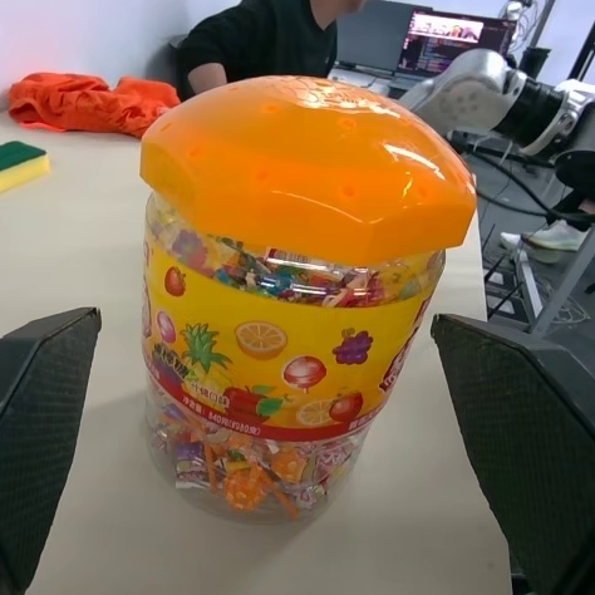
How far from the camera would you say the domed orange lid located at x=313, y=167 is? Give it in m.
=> Around 0.147 m.
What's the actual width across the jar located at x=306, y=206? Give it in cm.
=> Around 11.2 cm.
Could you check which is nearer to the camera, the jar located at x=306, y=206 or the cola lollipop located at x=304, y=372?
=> The jar.
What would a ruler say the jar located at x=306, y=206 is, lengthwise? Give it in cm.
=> Around 19.3 cm.
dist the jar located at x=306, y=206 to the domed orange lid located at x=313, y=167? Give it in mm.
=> Around 13 mm.
